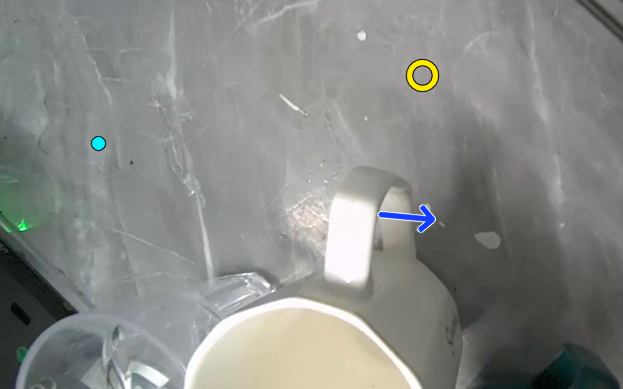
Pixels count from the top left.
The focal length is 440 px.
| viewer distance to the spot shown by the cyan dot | 30.4 centimeters |
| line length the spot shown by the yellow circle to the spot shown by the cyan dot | 19.6 centimeters |
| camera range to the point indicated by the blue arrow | 22.4 centimeters |
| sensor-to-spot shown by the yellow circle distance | 21.9 centimeters |
